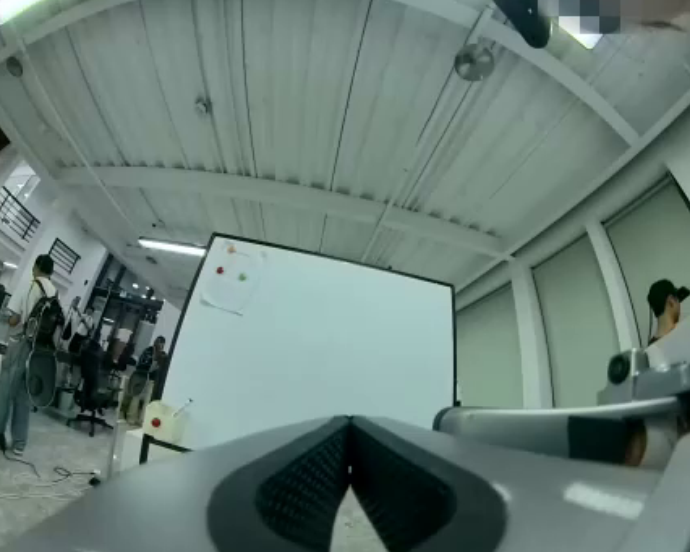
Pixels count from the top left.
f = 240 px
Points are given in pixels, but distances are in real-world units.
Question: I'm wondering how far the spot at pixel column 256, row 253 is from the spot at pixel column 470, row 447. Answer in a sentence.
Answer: A straight line from the spot at pixel column 470, row 447 to the spot at pixel column 256, row 253 would be 0.836 metres long.

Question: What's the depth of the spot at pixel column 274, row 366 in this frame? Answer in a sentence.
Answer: Along the camera's viewing axis, the spot at pixel column 274, row 366 is 0.674 metres out.

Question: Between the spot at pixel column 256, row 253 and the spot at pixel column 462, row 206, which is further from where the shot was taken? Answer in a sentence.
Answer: Checking the spot at pixel column 462, row 206 against the spot at pixel column 256, row 253, the farther from the camera turns out to be the spot at pixel column 462, row 206.

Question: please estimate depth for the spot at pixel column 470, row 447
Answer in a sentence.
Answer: The distance between the lens and the spot at pixel column 470, row 447 is 0.063 metres.

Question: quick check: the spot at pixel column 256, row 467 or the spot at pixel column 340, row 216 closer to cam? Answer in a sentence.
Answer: Of the spot at pixel column 340, row 216 and the spot at pixel column 256, row 467, the one nearer the lens is the spot at pixel column 256, row 467.

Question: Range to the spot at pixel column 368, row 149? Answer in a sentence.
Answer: The z-distance from the camera to the spot at pixel column 368, row 149 is 1.496 metres.

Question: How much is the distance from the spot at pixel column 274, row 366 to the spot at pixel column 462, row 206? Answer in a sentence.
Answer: In the real scene, the spot at pixel column 274, row 366 and the spot at pixel column 462, row 206 are separated by 1.783 metres, point to point.

